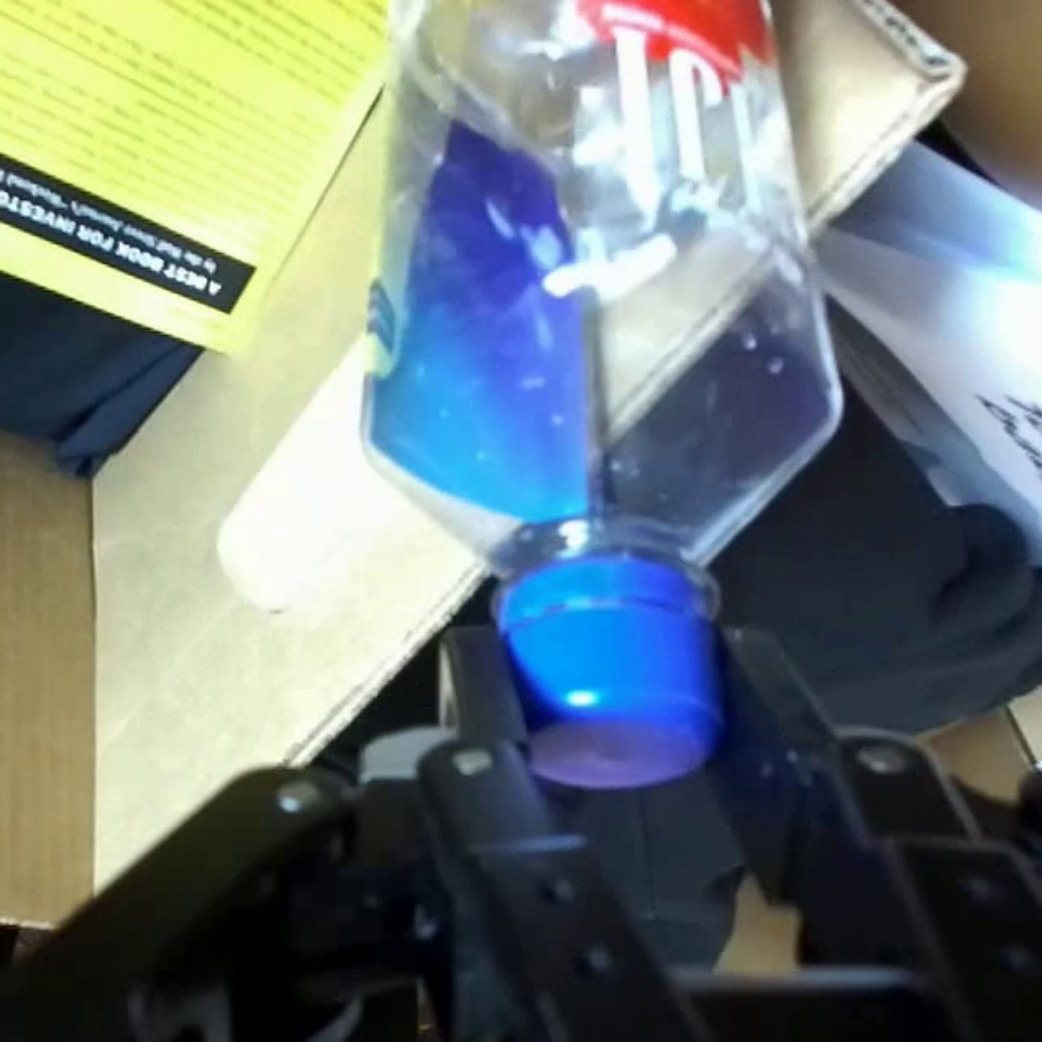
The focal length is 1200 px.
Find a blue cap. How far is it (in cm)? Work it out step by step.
Position in the image: (606, 629)
Opposite edges: (593, 559), (635, 787)
Apparent size = sqrt((635 - 593)^2 + (787 - 559)^2) = 232 px
True size ≈ 3.1 cm
Depth = focal length * true size / apparent size = 1200 * 3.1 / 232 = 16.0 cm
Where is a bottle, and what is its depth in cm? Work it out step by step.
Position in the image: (606, 399)
Opposite edges: (368, 393), (839, 393)
Apparent size = 839 - 368 = 471 px
True size ≈ 6.7 cm
Depth = focal length * true size / apparent size = 1200 * 6.7 / 471 = 17.1 cm
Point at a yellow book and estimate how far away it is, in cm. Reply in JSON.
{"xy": [95, 141], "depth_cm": 37.2}
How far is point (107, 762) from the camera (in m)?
0.39
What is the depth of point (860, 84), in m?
0.20
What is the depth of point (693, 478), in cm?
16.5
